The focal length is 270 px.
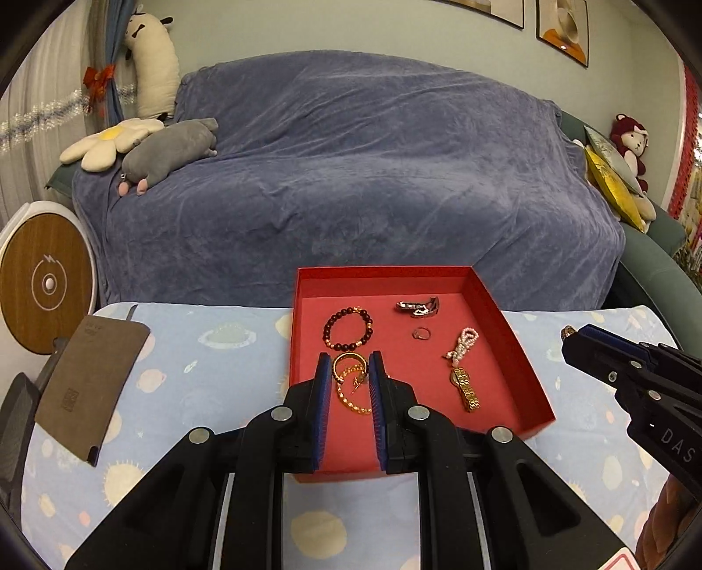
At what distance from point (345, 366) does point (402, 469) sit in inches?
8.87

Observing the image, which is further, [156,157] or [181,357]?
[156,157]

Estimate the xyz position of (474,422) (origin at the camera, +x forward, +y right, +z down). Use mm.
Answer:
(238, 125, 131)

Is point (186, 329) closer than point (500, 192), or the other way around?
point (186, 329)

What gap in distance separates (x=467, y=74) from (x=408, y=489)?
1.564m

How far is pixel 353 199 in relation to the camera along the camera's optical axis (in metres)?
0.686

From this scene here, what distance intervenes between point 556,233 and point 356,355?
2.828 feet

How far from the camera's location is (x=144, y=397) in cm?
22.5

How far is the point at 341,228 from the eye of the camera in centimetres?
71.0

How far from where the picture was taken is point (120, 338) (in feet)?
0.856

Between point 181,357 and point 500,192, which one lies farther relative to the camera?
point 500,192

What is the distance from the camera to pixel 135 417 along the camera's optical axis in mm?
206

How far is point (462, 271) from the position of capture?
36.1 cm

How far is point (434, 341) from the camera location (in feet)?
1.046

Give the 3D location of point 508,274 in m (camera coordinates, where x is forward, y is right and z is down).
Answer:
(0.770, 0.499, -0.064)

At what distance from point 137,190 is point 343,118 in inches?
31.54

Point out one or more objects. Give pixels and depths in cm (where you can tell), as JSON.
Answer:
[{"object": "blue cover", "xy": [351, 176], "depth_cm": 72.9}, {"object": "dark bead bracelet", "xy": [347, 329]}, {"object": "open red box", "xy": [500, 348], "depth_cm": 28.9}, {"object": "thin ring", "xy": [422, 334]}, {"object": "gold watch", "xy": [463, 377], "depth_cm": 27.2}, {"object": "brown card holder", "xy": [92, 382]}]

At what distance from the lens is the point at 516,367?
25.6cm
